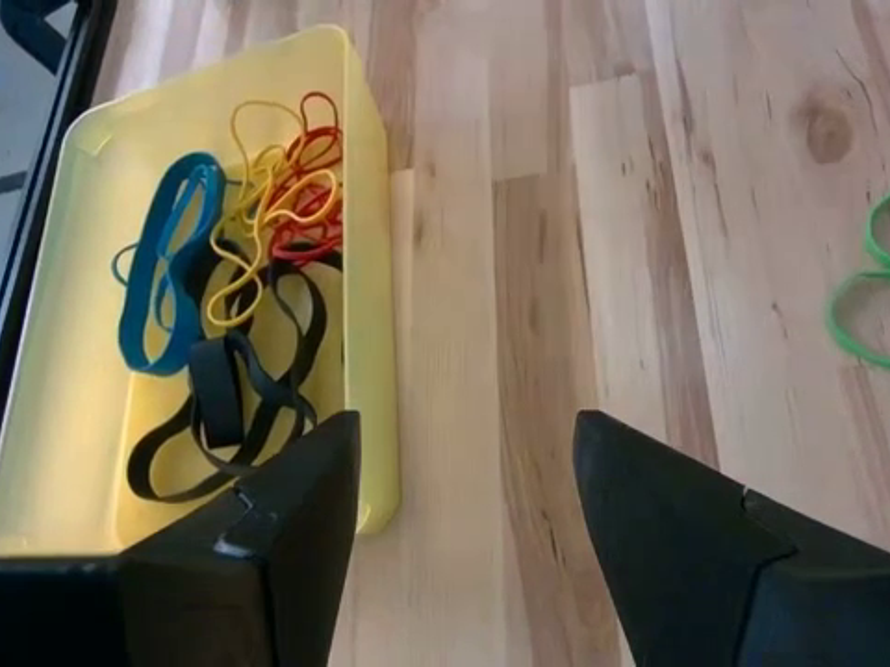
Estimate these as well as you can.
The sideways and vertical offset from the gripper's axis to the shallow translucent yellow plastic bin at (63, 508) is 19.6cm left and 13.1cm down.
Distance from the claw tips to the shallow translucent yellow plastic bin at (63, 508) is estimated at 28.5cm.
